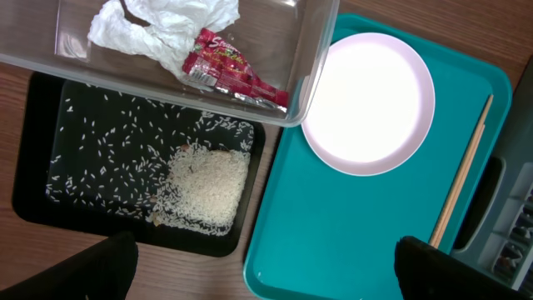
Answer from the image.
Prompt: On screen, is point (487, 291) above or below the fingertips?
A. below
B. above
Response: A

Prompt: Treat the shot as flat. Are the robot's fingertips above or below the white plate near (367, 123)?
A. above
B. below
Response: B

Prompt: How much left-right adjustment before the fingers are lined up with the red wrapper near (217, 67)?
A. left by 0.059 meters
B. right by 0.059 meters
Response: A

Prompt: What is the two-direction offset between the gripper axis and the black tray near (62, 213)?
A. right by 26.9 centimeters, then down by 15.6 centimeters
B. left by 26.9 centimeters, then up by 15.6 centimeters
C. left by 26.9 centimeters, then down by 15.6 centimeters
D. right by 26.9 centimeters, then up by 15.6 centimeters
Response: C

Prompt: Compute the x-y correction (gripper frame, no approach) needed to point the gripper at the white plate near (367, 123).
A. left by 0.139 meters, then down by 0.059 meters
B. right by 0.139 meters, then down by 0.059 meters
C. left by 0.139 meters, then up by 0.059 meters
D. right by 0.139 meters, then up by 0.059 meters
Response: B

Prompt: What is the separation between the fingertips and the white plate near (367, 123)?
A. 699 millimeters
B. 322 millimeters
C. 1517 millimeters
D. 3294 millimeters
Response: B

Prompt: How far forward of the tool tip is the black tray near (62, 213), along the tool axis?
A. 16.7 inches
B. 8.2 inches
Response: B

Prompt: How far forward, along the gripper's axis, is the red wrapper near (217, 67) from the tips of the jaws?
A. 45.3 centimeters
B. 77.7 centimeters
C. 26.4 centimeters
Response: C

